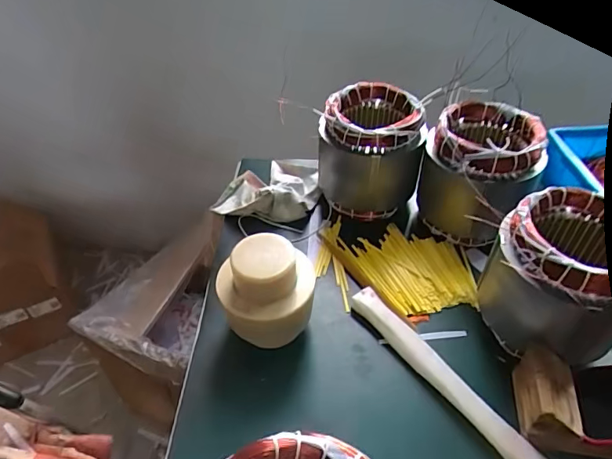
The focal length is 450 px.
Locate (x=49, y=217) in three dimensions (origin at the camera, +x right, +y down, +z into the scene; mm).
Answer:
(-845, -40, 1498)

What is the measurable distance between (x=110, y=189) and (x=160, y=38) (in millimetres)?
824

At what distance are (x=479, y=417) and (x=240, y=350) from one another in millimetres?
283

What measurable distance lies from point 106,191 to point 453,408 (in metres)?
1.301

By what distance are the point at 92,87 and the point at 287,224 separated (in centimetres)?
73.2

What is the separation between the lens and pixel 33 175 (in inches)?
56.66

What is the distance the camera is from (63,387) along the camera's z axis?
130.9 centimetres

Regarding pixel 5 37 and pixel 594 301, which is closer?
pixel 594 301

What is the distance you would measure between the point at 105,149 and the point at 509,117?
3.641 ft

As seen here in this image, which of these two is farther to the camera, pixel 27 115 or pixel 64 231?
pixel 64 231

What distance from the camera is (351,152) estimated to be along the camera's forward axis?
65.6 centimetres

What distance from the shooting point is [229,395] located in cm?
54.3

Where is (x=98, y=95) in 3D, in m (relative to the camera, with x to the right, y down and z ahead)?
(-0.518, -0.335, 1.132)

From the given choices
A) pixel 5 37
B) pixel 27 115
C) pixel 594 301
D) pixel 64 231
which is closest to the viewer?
pixel 594 301

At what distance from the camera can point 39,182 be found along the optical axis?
4.751 ft

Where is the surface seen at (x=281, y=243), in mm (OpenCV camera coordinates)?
(-27, 15, 513)

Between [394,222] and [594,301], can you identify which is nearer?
[594,301]

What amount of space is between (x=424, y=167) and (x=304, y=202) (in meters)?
0.188

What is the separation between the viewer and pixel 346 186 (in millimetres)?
704

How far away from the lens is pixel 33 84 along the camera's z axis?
3.934ft

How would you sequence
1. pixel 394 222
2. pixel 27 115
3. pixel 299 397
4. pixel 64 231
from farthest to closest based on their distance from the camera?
pixel 64 231 → pixel 27 115 → pixel 394 222 → pixel 299 397

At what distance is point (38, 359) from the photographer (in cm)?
133.0

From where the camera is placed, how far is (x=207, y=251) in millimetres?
1258
